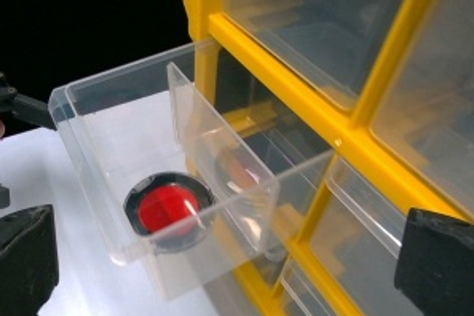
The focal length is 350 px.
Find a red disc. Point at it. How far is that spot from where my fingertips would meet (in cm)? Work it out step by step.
Where the fingertips would meet: pixel (218, 216), depth ~ 11.2 cm
Red disc: pixel (169, 203), depth ~ 23.3 cm
Ahead = object depth - fingertip depth = 23.3 - 11.2 = 12.1 cm
Right of the fingertips ~ -2.3 cm
Down from the fingertips ~ 0.0 cm
Straight-line distance = sqrt(ahead**2 + right**2 + down**2) = sqrt(12.1**2 + (-2.3)**2 + 0.0**2) = 12.3 cm
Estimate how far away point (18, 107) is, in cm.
31.5
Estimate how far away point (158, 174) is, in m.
0.242
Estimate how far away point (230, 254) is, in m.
0.194
